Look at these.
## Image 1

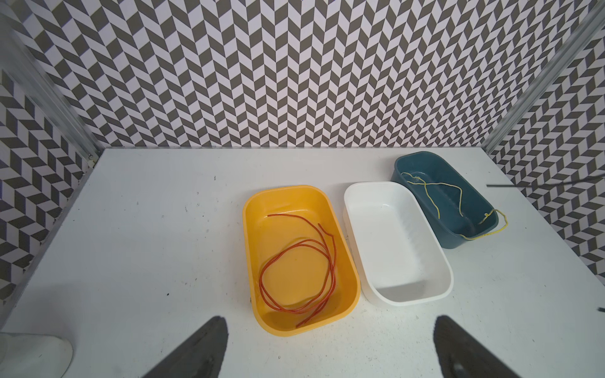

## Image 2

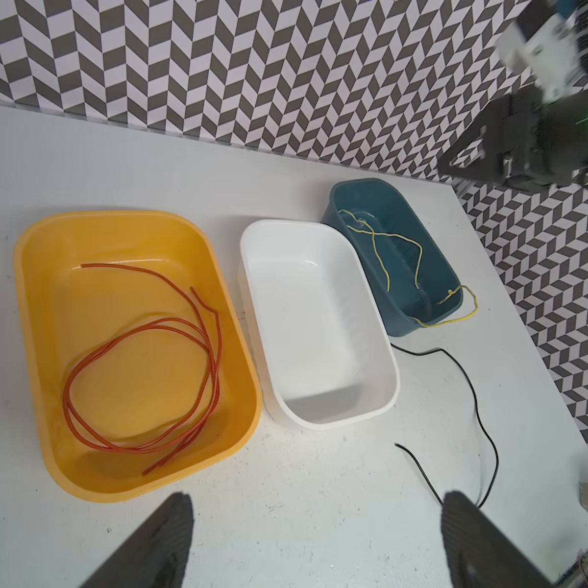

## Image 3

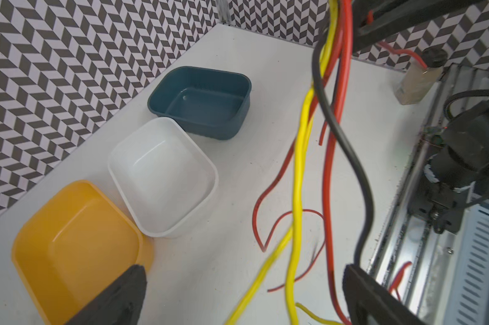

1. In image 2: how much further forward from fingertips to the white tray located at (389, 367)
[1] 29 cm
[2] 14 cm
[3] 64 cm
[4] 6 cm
1
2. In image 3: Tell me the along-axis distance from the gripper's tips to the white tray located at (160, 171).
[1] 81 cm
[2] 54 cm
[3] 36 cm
3
